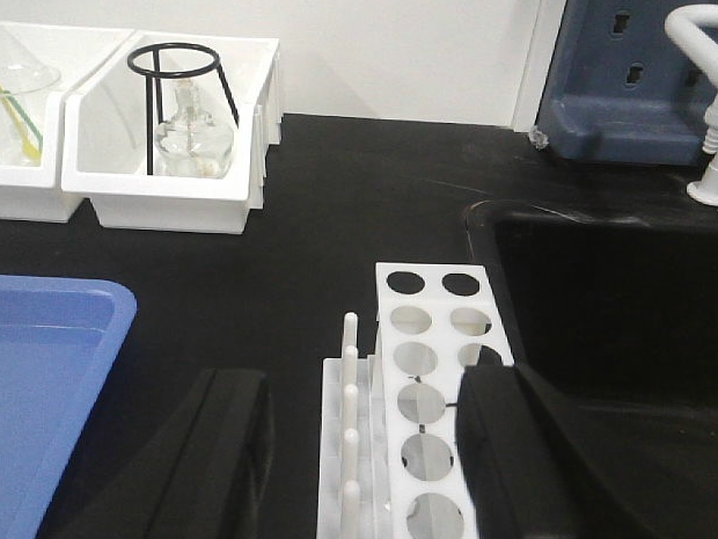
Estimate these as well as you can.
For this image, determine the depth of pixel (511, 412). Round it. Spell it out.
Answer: Ten centimetres
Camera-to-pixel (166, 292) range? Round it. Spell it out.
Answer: Forty-seven centimetres
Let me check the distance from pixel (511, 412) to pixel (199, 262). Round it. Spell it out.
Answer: Forty-three centimetres
